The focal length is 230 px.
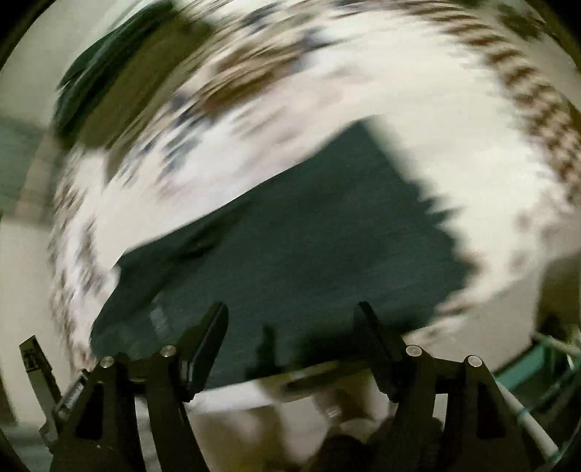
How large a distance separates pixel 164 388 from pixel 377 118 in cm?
24.4

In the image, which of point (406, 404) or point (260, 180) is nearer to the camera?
point (406, 404)

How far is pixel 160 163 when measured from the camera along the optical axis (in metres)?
0.28

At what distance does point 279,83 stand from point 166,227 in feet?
0.73

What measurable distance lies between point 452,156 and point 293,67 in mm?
203

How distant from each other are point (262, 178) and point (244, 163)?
31 millimetres

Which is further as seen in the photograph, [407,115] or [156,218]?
[156,218]

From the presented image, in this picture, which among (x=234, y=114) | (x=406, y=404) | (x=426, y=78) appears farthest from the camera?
(x=234, y=114)

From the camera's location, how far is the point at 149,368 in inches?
2.35

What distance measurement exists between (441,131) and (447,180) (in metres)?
0.05

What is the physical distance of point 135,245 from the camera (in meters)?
0.28

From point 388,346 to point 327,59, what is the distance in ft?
0.93

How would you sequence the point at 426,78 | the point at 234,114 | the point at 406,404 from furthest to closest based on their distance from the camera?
1. the point at 234,114
2. the point at 426,78
3. the point at 406,404

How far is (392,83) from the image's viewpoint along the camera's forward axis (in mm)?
180

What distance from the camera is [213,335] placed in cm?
9.5

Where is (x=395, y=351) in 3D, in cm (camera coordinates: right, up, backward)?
(4.1, -4.5, -7.3)

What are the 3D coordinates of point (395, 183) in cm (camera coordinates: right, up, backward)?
(8.8, 4.5, -17.3)

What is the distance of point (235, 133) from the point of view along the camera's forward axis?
23.6 centimetres

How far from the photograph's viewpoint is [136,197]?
298mm

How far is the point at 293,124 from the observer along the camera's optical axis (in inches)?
8.35

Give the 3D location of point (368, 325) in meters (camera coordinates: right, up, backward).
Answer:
(0.036, -0.041, -0.095)

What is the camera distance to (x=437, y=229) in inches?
6.27

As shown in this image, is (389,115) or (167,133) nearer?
(389,115)
